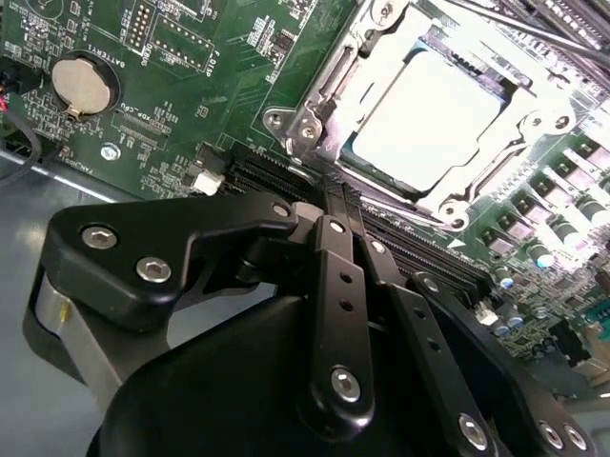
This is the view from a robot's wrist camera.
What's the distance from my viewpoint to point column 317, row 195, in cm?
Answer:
about 15.1 cm
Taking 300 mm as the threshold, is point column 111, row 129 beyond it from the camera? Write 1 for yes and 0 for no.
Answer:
0
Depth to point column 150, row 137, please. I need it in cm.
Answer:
about 15.1 cm
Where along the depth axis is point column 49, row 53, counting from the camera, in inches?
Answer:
about 5.2 in
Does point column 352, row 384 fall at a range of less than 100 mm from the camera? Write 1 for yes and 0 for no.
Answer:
1
